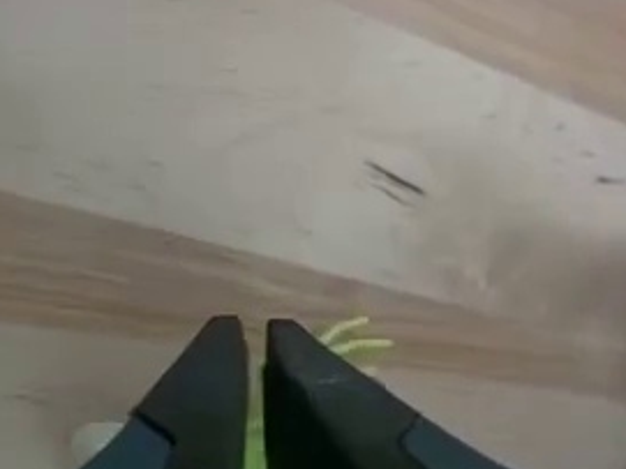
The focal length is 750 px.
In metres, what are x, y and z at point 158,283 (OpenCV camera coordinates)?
(-0.024, 0.008, 0.115)

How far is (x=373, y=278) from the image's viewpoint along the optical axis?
13.4cm

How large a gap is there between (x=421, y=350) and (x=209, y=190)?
0.167 feet

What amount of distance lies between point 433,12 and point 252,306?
60mm

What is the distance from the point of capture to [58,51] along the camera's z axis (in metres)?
0.104

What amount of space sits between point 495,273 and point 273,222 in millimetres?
48

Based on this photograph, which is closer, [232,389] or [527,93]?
[232,389]

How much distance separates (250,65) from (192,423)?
0.066 meters

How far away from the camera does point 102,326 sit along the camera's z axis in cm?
11.1

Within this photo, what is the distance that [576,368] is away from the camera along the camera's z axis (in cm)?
16.0

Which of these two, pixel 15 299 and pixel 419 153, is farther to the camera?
pixel 419 153

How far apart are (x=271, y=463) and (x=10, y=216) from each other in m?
0.050

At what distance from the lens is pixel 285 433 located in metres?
0.089

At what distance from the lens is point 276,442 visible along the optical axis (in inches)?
3.68

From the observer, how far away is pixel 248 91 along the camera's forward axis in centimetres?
11.9

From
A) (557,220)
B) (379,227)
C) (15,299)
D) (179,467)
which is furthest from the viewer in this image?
(557,220)

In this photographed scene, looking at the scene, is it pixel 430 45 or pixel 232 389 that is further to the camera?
pixel 430 45

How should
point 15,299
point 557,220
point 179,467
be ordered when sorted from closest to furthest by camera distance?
1. point 179,467
2. point 15,299
3. point 557,220

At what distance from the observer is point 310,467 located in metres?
0.080

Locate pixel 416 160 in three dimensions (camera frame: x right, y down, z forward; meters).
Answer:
(0.018, -0.013, 0.137)

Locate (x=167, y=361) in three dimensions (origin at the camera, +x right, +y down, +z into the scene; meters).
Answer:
(-0.023, 0.020, 0.116)

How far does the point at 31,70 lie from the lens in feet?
0.336

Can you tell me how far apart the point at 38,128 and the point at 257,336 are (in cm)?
4.8
